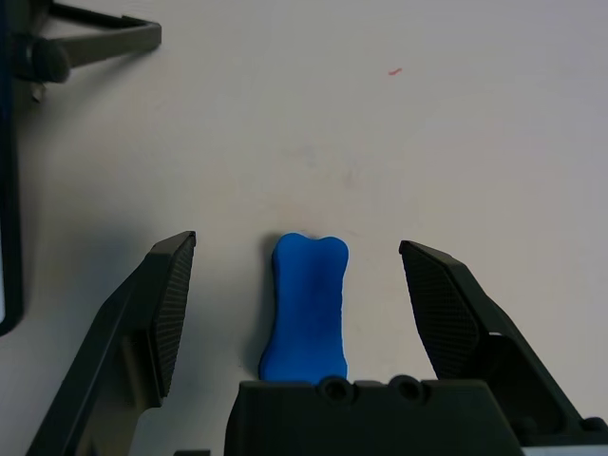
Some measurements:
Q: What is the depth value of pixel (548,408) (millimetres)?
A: 73mm.
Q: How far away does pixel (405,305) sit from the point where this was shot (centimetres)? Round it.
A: 20cm.
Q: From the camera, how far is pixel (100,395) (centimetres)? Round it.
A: 7cm.
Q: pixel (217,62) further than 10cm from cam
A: Yes.
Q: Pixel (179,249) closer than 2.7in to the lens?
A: No.
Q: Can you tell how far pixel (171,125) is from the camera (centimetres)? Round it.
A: 20cm.
